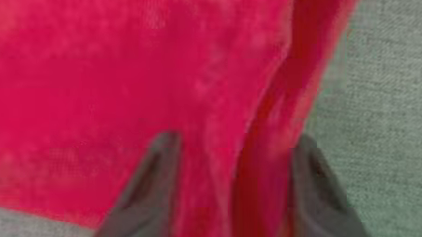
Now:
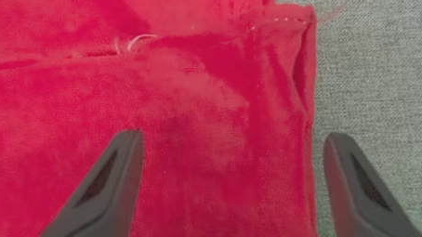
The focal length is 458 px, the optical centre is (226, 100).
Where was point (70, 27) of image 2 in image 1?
out of view
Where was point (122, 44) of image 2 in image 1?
out of view
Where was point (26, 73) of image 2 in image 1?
out of view
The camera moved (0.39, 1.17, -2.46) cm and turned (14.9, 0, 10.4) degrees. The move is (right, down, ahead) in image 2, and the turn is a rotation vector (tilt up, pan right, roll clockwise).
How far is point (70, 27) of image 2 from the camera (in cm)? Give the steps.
Match in image 1: out of view, so can't triangulate
Estimated depth ≈ 16.7 cm
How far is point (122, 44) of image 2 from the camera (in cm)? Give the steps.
Match in image 1: out of view, so can't triangulate
Estimated depth ≈ 16.1 cm
